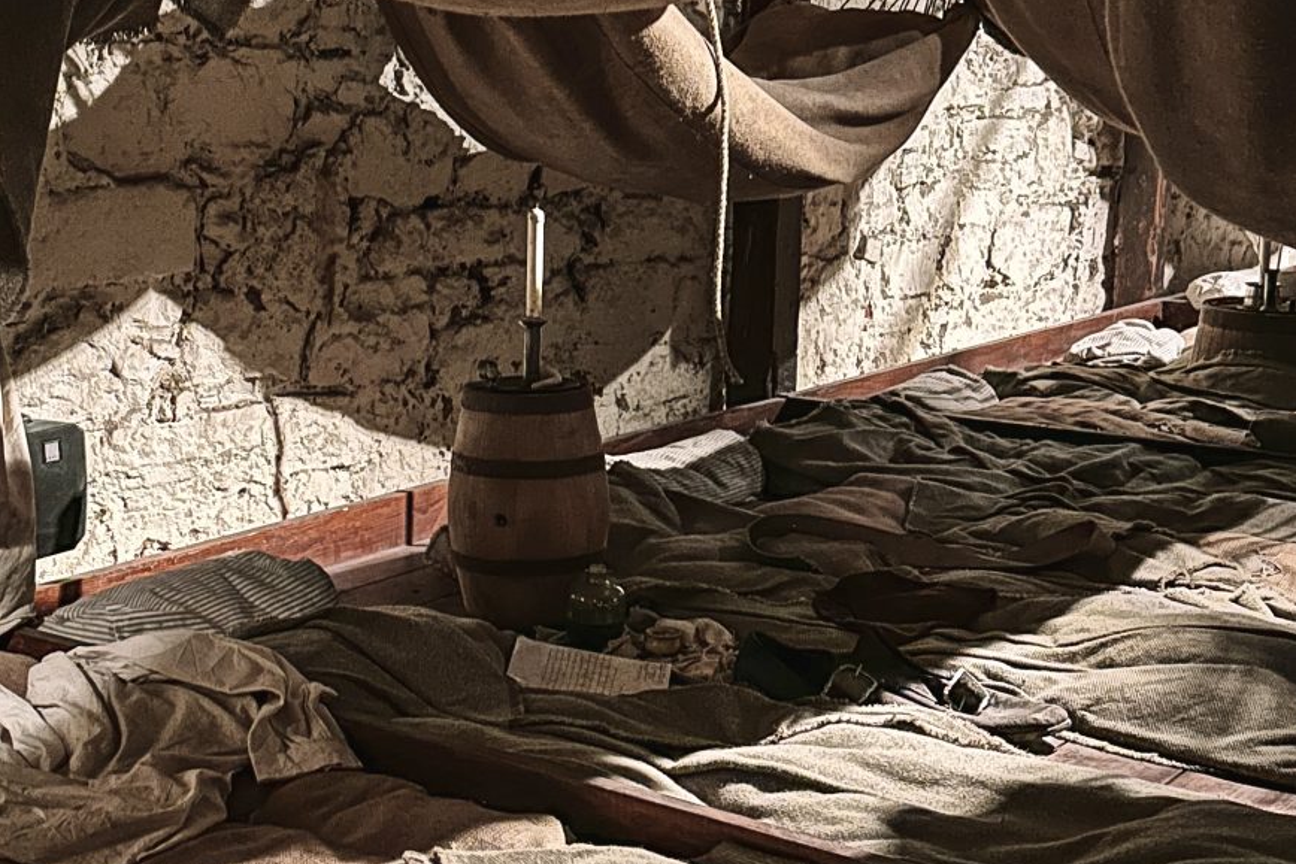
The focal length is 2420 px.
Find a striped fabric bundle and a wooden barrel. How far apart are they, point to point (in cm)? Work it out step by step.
Striped fabric bundle: pixel (202, 600), depth ≈ 282.9 cm
Wooden barrel: pixel (524, 499), depth ≈ 282.2 cm
Gap across the image ≈ 39.7 cm
Depth gap = 282.9 - 282.2 = 0.7 cm
Straight-line distance = sqrt(gap across the image^2 + depth gap^2) = sqrt(39.7^2 + 0.7^2) = 39.7 cm
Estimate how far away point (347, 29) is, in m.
3.773
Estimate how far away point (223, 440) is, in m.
3.616
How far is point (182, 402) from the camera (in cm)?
354.4
